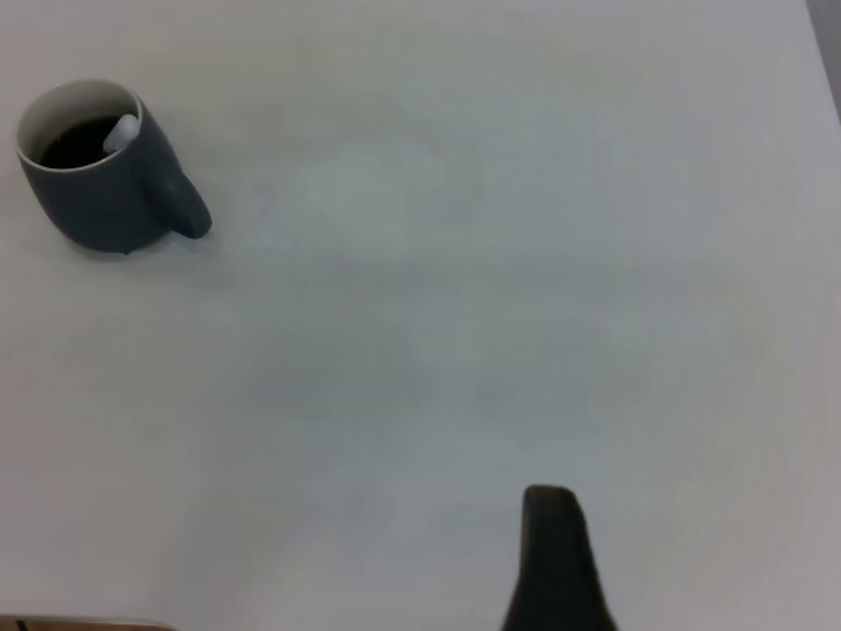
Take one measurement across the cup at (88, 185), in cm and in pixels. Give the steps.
Physical span ≈ 9.2 cm
Opposite edges: (44, 211), (166, 140)
Span in the image = √((166 - 44)² + (211 - 140)²) = 141 px
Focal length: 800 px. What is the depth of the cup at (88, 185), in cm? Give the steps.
Distance = focal length × physical span / span in the image = 800 × 9.2 / 141 = 52.2 cm
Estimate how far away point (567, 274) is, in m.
0.561
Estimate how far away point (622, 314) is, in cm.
54.5
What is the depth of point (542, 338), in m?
0.536
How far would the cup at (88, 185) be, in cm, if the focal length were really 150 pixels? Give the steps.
Distance = focal length × physical span / span in the image = 150 × 9.2 / 141 = 9.8 cm
